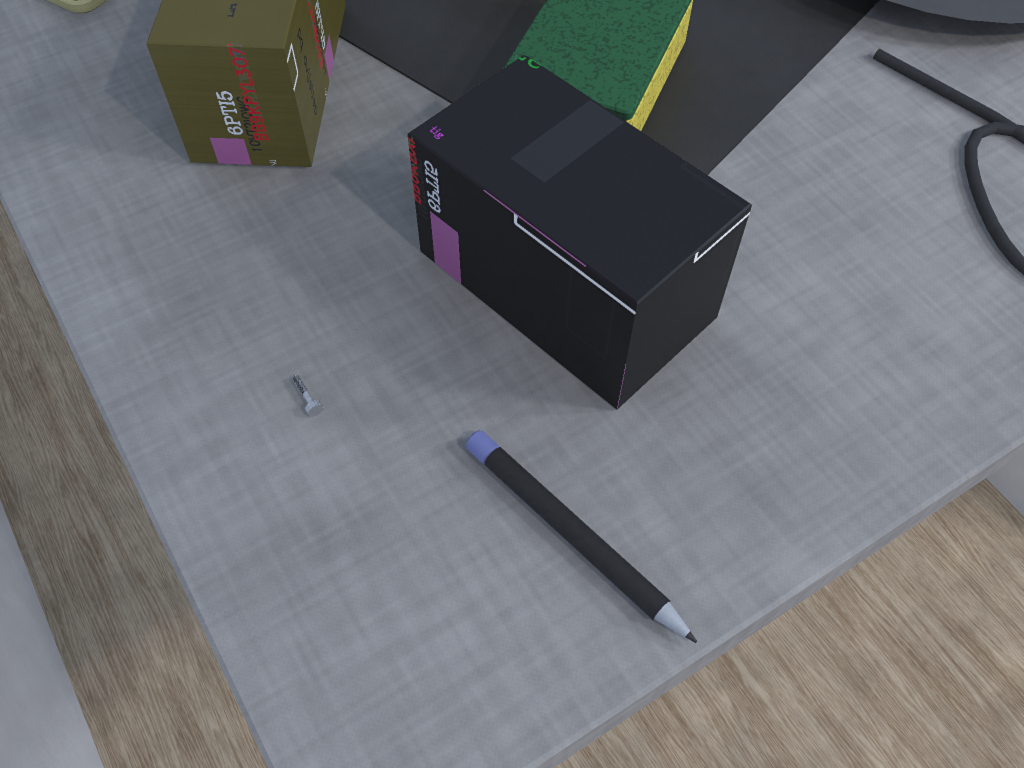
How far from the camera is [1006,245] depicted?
0.460 metres

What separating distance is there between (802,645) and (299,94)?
0.888 m

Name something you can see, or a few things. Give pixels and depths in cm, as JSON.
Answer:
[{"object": "box", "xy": [574, 225], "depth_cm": 37.2}, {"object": "pen", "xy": [577, 533], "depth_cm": 37.6}]

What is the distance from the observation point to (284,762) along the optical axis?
1.117ft

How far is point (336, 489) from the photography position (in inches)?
15.60

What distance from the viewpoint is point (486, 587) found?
0.375 metres

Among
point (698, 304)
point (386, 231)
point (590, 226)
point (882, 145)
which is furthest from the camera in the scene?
point (882, 145)

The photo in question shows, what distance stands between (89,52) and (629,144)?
322mm

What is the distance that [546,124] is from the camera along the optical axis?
15.79 inches

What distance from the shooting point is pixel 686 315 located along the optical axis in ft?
1.331

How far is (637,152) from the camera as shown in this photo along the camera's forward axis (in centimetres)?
39.3

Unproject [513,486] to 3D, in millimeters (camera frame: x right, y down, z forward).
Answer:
(1, 41, 389)

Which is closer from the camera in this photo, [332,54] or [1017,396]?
[1017,396]

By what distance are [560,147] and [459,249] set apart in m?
0.066

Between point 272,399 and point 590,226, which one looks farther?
point 272,399

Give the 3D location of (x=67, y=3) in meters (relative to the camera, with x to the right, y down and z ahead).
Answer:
(-0.247, -0.212, 0.547)

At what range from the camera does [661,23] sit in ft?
1.622

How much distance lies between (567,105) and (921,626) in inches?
36.48
